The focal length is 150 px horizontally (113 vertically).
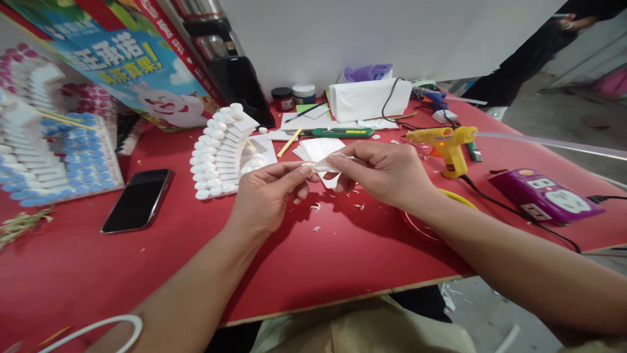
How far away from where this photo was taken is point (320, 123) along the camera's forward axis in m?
0.36

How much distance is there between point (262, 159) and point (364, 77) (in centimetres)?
36.4

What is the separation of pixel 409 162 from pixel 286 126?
0.30 metres

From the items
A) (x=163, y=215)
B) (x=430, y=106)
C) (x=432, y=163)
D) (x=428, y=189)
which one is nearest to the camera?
(x=428, y=189)

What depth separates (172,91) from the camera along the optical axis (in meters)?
0.28

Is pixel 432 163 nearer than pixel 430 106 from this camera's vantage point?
Yes

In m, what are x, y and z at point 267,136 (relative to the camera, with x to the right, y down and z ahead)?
(-0.103, -0.125, 0.354)

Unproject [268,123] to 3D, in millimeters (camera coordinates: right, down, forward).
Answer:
(-110, -177, 379)

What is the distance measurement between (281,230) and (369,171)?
17.2 centimetres

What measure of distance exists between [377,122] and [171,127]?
502 millimetres

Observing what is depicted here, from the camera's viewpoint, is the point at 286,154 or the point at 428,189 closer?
the point at 428,189

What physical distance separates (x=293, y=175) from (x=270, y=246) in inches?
5.72

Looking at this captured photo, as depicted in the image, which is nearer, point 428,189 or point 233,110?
point 428,189

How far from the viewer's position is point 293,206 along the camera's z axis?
9.88 inches

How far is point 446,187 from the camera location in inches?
10.22

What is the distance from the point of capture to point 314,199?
0.841 feet

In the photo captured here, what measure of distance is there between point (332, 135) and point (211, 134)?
233 mm

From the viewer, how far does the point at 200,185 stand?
25.7cm

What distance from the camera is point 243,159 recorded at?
0.31m

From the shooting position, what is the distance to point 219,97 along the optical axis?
34.5cm

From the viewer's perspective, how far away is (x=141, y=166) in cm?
32.9

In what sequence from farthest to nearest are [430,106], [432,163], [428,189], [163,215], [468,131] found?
1. [430,106]
2. [432,163]
3. [163,215]
4. [468,131]
5. [428,189]

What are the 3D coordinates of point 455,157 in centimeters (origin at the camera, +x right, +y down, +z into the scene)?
(23.0, -4.1, 24.3)
